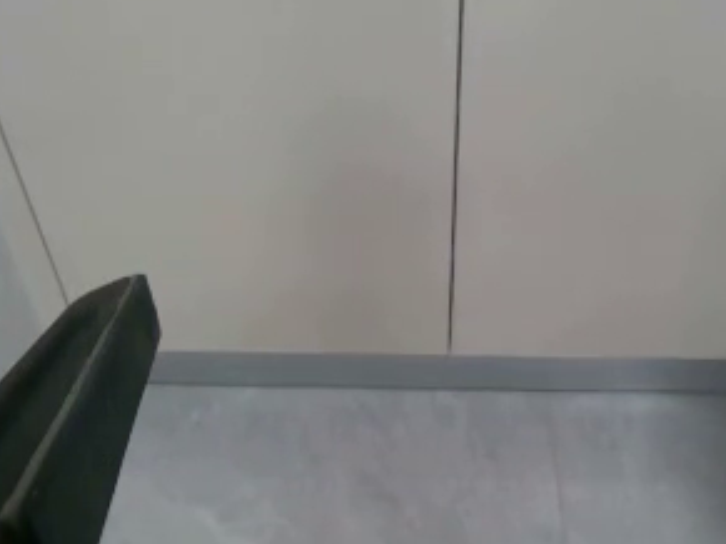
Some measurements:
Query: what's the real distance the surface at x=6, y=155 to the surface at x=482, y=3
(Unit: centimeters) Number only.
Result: 46.0
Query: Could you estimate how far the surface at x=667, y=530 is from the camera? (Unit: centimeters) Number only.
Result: 85.5
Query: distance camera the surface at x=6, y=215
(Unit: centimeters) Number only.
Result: 82.8
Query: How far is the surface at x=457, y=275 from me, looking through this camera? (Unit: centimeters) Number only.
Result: 83.5
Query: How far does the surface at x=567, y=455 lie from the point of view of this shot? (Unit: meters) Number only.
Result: 0.943
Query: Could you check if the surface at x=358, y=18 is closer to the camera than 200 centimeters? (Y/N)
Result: Y
